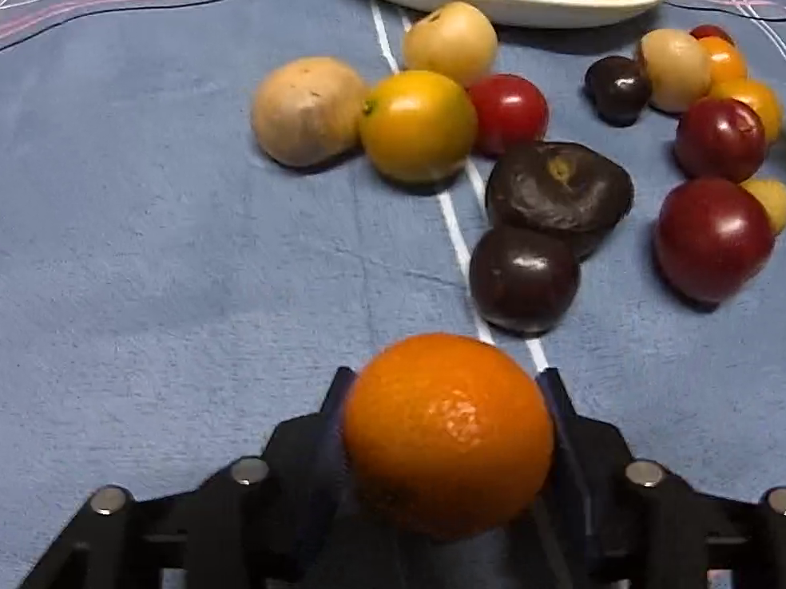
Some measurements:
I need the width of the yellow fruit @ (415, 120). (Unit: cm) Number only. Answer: 3.7
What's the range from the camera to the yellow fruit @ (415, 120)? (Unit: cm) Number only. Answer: 14.6
